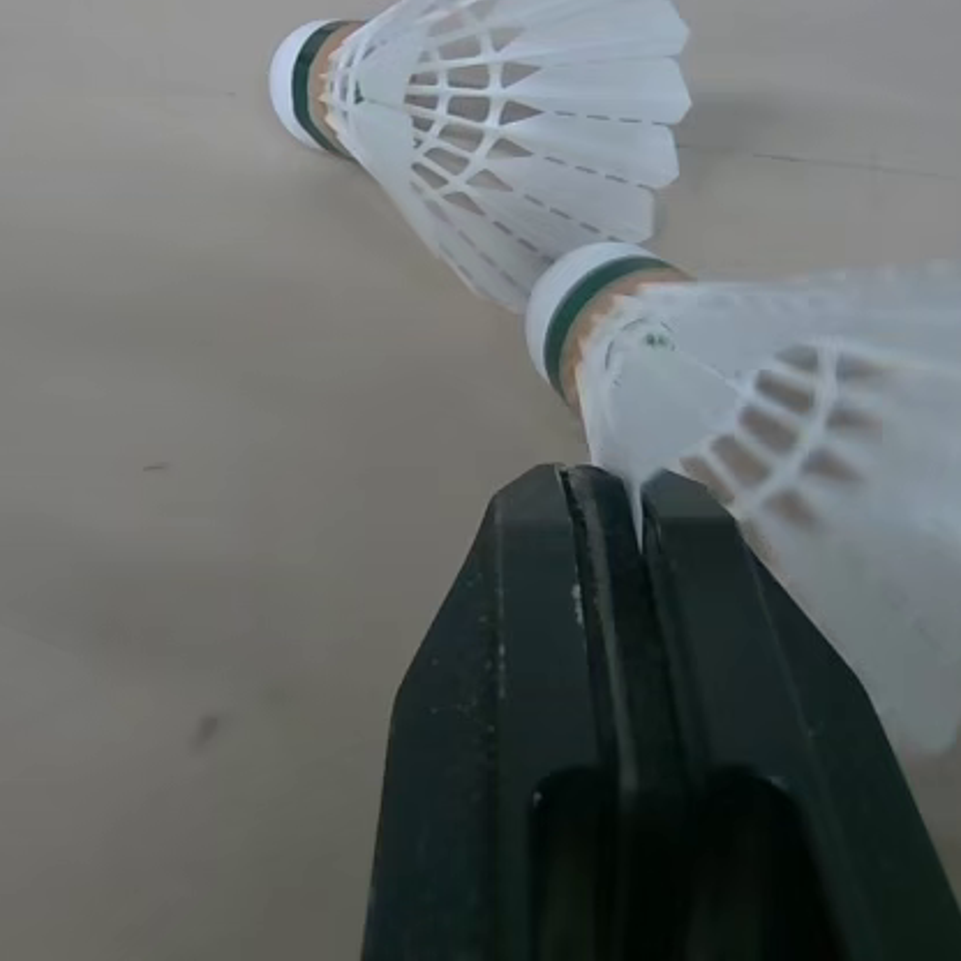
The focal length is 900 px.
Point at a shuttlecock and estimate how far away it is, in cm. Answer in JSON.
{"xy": [509, 100], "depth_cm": 16.7}
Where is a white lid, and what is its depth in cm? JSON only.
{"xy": [285, 58], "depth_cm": 18.6}
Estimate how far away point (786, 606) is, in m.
0.071
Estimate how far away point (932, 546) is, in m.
0.107
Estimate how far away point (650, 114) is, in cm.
16.6
